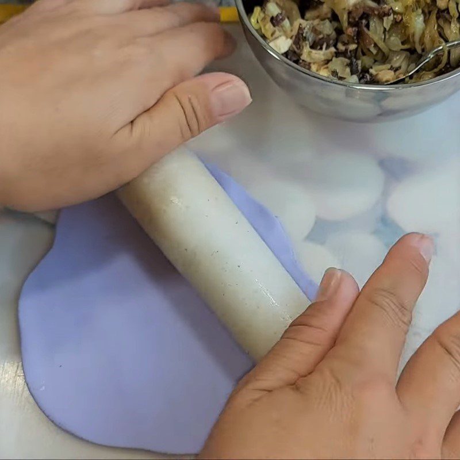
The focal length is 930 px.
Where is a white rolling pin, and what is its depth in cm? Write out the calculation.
Location: (215, 249)
Edge pixels: (149, 168), (282, 332)
Span in the image = √((282 - 149)² + (332 - 168)²) = 211 px
True span ≈ 10.2 cm
Distance from the camera = focal length × true span / span in the image = 930 × 10.2 / 211 = 45.0 cm
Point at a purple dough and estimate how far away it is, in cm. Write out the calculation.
Location: (131, 330)
Edge pixels: (118, 445), (207, 165)
Span in the image = √((207 - 118)² + (445 - 165)²) = 294 px
True span ≈ 14.9 cm
Distance from the camera = focal length × true span / span in the image = 930 × 14.9 / 294 = 47.1 cm
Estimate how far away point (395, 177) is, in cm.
50.6
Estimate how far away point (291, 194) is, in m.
0.504
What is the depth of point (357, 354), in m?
0.374
